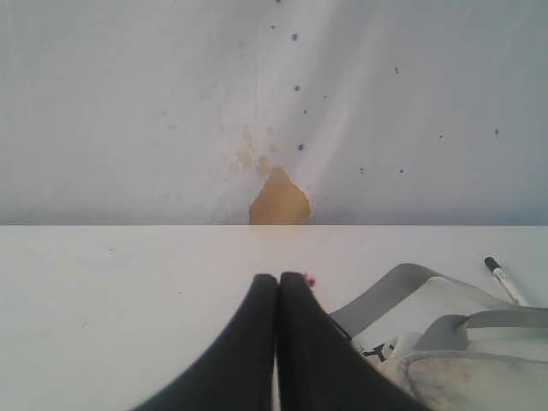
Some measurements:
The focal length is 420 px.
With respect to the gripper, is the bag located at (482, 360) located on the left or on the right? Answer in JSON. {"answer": "right"}
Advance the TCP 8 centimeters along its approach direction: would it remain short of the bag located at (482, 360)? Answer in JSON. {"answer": true}
